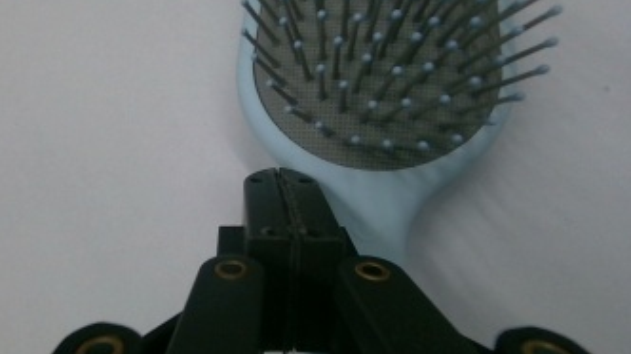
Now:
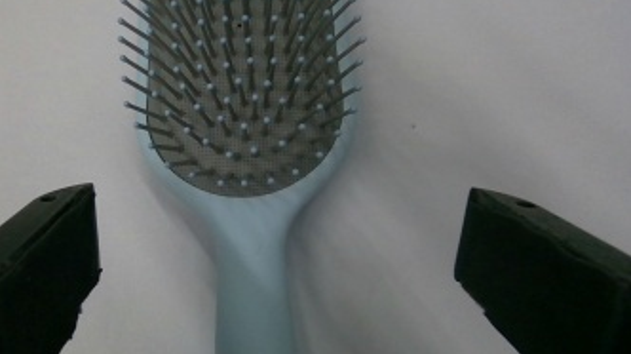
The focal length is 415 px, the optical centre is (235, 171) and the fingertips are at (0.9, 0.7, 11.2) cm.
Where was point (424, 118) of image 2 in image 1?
[620, 81]
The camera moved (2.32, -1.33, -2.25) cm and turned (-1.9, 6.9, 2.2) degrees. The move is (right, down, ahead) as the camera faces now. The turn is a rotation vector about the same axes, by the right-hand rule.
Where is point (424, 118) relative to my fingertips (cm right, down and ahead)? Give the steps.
Match in image 1: (620, 81)
Lens distortion: small
Without the rotation = (620, 81) rotated by (1.9, -6.9, -2.2) degrees = (535, 63)
Shift in x = 535 - 424 = 111 px
Pixels from centre = 535 - 235 = 300 px
Depth = (focal length * move right - pixels from centre * move ahead) / shift = (415 * 2.32 - 300 * (-2.25)) / 111 = (962.8 - (-675)) / 111 = 1637.8 / 111 = 14.8 cm
Right of the camera = (x - centre x) * depth / focal length = (424 - 235) * 14.8 / 415 = 6.7 cm
Down from the camera = (y - centre y) * depth / focal length = (118 - 171) * 14.8 / 415 = -1.9 cm
From the fingertips = (right, down, depth) - fingertips = (6.7, -1.9, 14.8) - (0.9, 0.7, 11.2) = (5.8, -2.6, 3.6) cm
If I closed now, would that point be between the fingertips? no
